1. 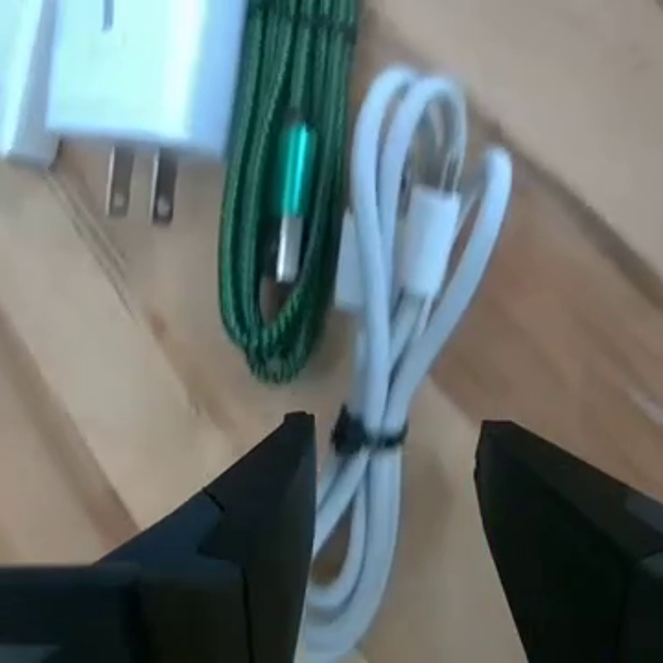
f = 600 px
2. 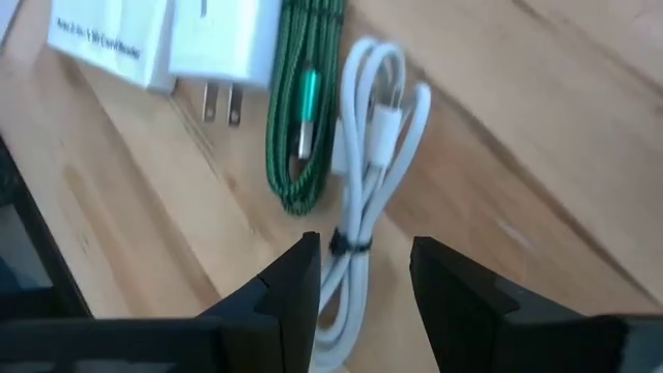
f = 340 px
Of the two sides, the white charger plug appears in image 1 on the left.
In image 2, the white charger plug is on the left.
